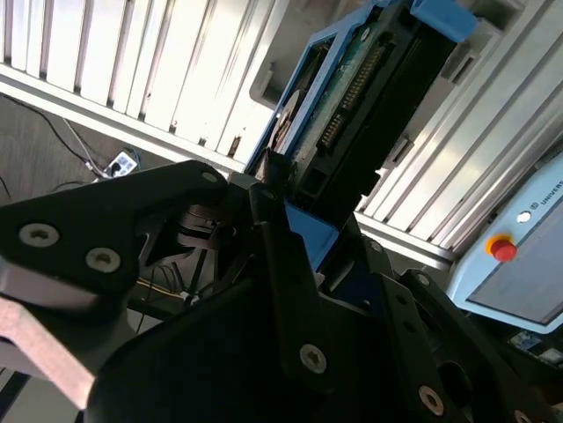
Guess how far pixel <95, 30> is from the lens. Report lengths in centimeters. It's roughly 38.6 centimeters from the lens.
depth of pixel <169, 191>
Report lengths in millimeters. Approximately 95 millimeters.
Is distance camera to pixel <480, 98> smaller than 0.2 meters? no
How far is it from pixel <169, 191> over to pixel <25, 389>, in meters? 1.222 meters
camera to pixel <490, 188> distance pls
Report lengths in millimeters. About 477 millimeters.
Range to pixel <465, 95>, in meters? That's 0.413 meters.
